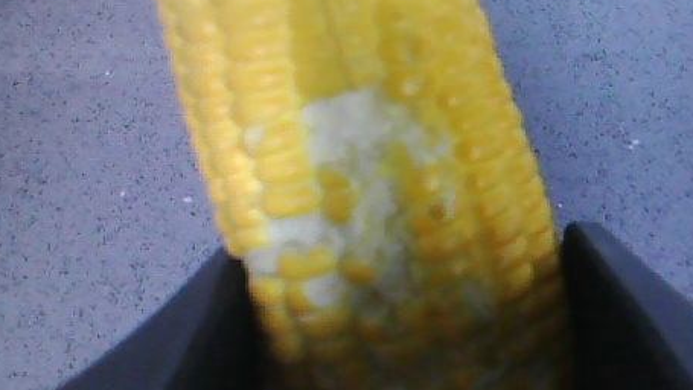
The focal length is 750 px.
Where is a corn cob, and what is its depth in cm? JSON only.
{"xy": [340, 60], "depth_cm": 9.3}
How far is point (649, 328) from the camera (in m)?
0.087
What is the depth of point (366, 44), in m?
0.094
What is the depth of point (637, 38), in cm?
46.5
